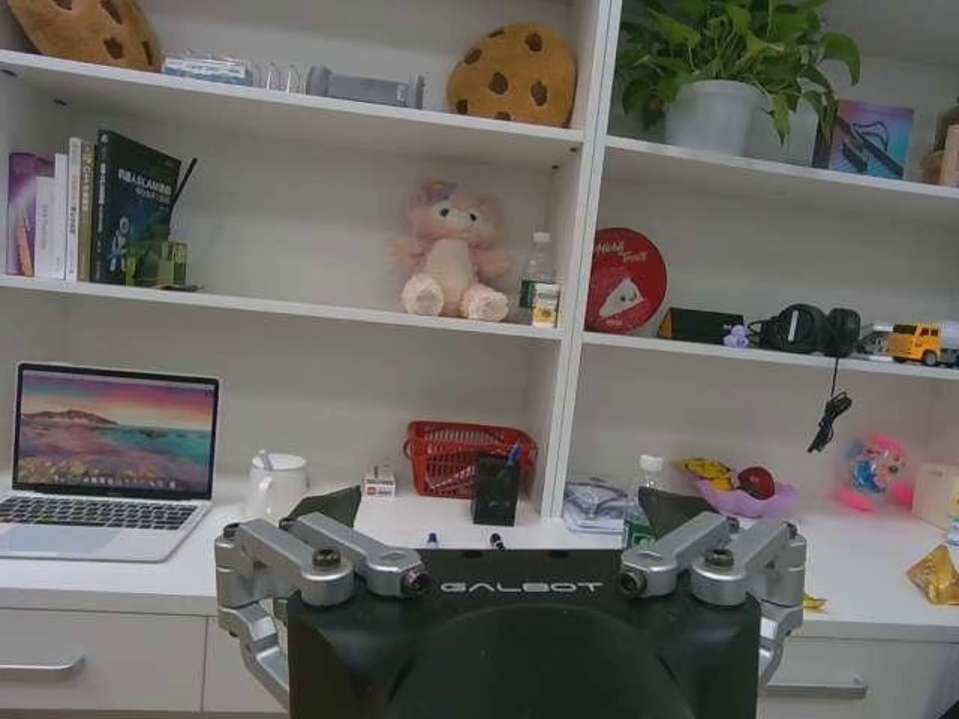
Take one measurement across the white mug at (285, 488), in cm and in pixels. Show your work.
Actual span ≈ 8.7 cm
Edges: (249, 484), (306, 491)
Span in pixels = √((306 − 249)² + (491 − 484)²) = 57 px
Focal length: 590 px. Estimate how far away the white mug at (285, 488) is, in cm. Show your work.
Distance from the camera = focal length × actual span / span in pixels = 590 × 8.7 / 57 = 90.1 cm
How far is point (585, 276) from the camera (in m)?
1.047
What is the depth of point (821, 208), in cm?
131.9
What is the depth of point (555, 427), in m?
1.072
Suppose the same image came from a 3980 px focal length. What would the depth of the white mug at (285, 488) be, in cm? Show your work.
Distance from the camera = focal length × actual span / span in pixels = 3980 × 8.7 / 57 = 607.5 cm
